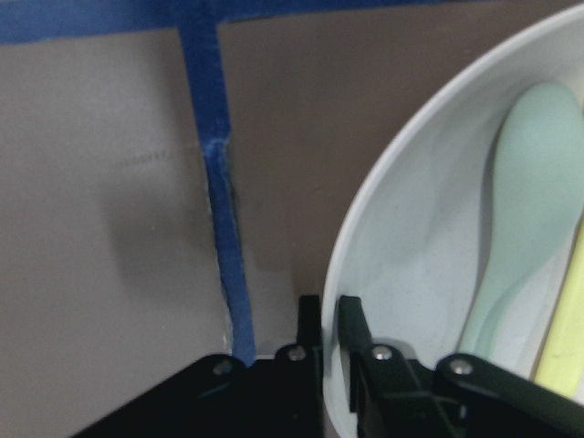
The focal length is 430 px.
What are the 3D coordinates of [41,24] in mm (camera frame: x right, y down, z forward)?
(-66, -49, 108)

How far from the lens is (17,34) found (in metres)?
0.108

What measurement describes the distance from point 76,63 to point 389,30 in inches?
3.50

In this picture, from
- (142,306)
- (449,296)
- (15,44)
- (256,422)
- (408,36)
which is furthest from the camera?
(449,296)

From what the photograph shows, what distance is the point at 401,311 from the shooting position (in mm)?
176

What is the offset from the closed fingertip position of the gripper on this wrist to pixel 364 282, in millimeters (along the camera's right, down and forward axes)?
(14, -13, 8)

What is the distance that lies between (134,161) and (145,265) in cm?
3.6

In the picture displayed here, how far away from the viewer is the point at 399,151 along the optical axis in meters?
0.144

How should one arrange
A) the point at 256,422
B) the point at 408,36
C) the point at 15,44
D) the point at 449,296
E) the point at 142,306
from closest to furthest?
1. the point at 256,422
2. the point at 15,44
3. the point at 408,36
4. the point at 142,306
5. the point at 449,296

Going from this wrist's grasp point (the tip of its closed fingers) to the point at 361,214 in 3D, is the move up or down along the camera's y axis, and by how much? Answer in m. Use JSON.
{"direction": "up", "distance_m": 0.040}

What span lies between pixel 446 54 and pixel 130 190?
0.107 metres

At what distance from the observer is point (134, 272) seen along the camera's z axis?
0.471 feet

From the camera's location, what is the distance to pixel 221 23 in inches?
4.60

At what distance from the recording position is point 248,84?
0.412 feet

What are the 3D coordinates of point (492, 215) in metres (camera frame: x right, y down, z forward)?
(0.072, -0.001, 0.160)

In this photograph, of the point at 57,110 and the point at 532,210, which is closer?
the point at 57,110

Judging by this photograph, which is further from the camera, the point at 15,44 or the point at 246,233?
the point at 246,233

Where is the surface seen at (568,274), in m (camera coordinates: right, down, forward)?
(0.112, 0.024, 0.177)

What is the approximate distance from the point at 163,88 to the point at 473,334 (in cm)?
15.6

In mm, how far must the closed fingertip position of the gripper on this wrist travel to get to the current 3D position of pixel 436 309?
49

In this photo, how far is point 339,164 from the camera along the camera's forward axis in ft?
0.467

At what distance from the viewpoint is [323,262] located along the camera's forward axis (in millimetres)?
158

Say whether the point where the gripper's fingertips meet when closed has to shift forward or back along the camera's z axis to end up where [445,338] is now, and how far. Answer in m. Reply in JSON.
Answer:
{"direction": "forward", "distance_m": 0.026}

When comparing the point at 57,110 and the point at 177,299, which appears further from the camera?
the point at 177,299

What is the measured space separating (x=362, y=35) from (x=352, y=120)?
2.5 cm

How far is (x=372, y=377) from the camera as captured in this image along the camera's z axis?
102mm
